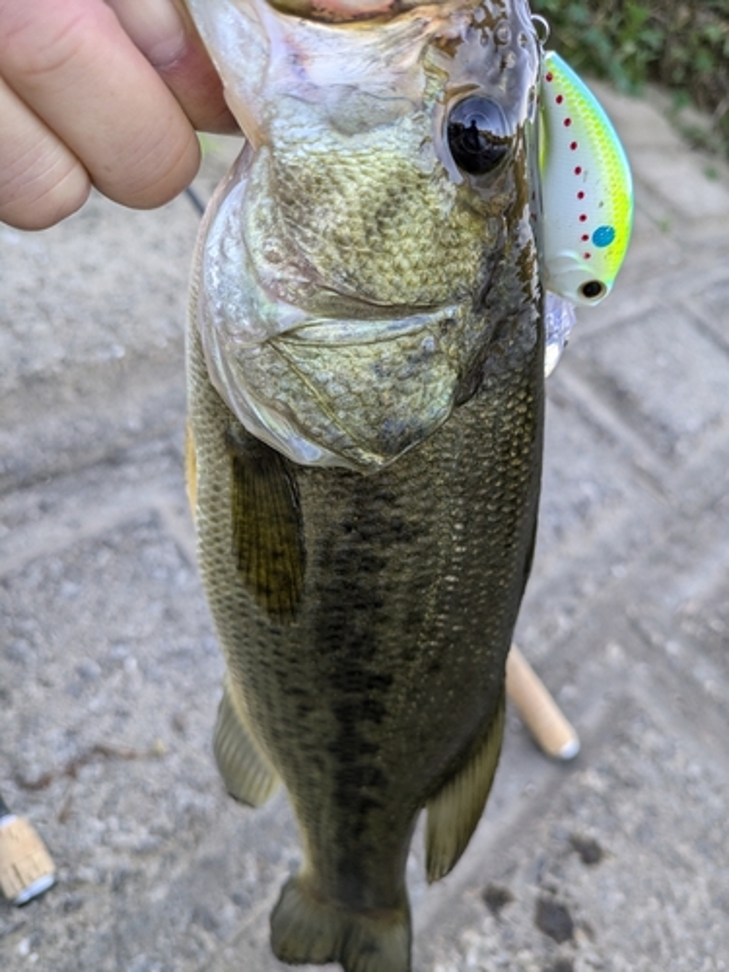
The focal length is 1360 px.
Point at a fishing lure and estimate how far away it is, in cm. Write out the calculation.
Pixel: (580, 189)
Endpoints: (558, 55), (590, 306)
Size in the image = sqrt((590 - 558)**2 + (306 - 55)**2) = 253 px
Real size ~ 5.6 cm
Distance from the camera = focal length * real size / size in the image = 1360 * 5.6 / 253 = 30.1 cm
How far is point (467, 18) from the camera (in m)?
0.281
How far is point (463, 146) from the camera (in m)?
0.293
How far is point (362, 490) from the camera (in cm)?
33.1
